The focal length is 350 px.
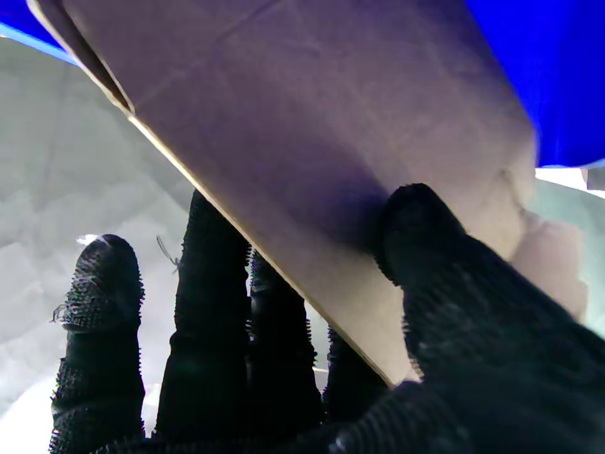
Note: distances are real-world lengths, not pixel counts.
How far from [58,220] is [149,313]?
0.642 feet

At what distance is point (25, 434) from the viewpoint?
1.626ft

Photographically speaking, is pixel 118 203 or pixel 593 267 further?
pixel 593 267

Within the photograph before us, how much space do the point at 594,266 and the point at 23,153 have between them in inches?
43.13

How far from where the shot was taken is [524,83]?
0.189 m

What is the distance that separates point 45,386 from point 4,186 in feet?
1.026

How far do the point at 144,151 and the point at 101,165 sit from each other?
66 millimetres

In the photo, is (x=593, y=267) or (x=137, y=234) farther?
(x=593, y=267)

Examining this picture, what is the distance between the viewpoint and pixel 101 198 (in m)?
0.492

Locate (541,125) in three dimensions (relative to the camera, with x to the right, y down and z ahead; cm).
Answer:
(12.3, -5.2, 19.0)

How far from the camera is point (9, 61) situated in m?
0.439

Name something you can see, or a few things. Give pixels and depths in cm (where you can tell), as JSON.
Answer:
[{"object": "cardboard", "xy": [314, 144]}, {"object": "blue bin", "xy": [597, 76], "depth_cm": 16.2}]

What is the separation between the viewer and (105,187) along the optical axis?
492mm

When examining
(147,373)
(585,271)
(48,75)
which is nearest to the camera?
(48,75)

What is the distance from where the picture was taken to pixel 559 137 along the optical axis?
0.182 m

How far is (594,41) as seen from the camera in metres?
0.164

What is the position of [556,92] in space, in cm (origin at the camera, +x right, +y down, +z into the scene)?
(12.7, -6.8, 18.5)

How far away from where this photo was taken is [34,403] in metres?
0.496
